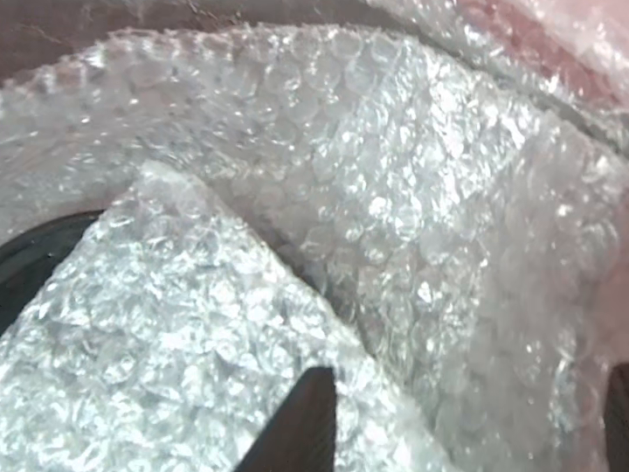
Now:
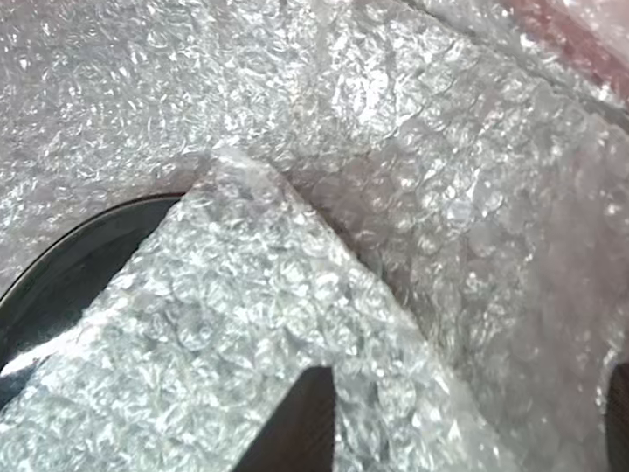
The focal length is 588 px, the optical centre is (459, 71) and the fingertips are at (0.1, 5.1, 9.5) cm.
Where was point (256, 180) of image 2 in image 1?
[182, 194]
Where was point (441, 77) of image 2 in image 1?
[384, 76]
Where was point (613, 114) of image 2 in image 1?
[564, 109]
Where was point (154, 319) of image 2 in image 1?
[70, 351]
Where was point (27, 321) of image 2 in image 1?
out of view
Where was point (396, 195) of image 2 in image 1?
[341, 203]
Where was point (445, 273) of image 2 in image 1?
[394, 283]
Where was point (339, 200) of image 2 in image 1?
[282, 210]
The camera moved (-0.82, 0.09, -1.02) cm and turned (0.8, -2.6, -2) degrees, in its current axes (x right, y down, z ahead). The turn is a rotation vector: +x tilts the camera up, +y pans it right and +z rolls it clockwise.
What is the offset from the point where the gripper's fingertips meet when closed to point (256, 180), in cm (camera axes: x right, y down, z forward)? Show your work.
Same point in image 1: (182, 194)
Lens distortion: small
With the camera's turn undone = (182, 194) rotated by (-0.8, 2.6, 2) degrees = (209, 191)
Disparity in x = 209 - 256 = -47 px
Pixels from centre = 209 - 459 = -250 px
Depth = (focal length × move right - pixels from centre × move ahead) / disparity = (588 × (-0.82) - (-250) × (-1.02)) / (-47) = (-482.16 - 255) / (-47) = -737.16 / (-47) = 15.7 cm
Right of the camera ≈ -5.4 cm
Down from the camera ≈ 2.7 cm
From the fingertips = (right, down, depth) - fingertips = (-5.4, 2.7, 15.7) - (0.1, 5.1, 9.5) = (-5.5, -2.4, 6.2) cm
Is that point where the fingertips would close? no
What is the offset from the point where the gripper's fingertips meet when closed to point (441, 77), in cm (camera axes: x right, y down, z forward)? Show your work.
Same point in image 1: (384, 76)
Lens distortion: small
With the camera's turn undone = (384, 76) rotated by (-0.8, 2.6, 2) degrees = (411, 82)
Disparity in x = 411 - 441 = -30 px
Pixels from centre = 411 - 459 = -48 px
Depth = (focal length × move right - pixels from centre × move ahead) / disparity = (588 × (-0.82) - (-48) × (-1.02)) / (-30) = (-482.16 - 48.96) / (-30) = -531.12 / (-30) = 17.7 cm
Right of the camera = (x - centre x) × depth / focal length = (441 - 459) × 17.7 / 588 = -0.5 cm
Down from the camera = (y - centre y) × depth / focal length = (77 - 71) × 17.7 / 588 = 0.2 cm
From the fingertips = (right, down, depth) - fingertips = (-0.5, 0.2, 17.7) - (0.1, 5.1, 9.5) = (-0.6, -4.9, 8.2) cm
Is that point where the fingertips would close? no
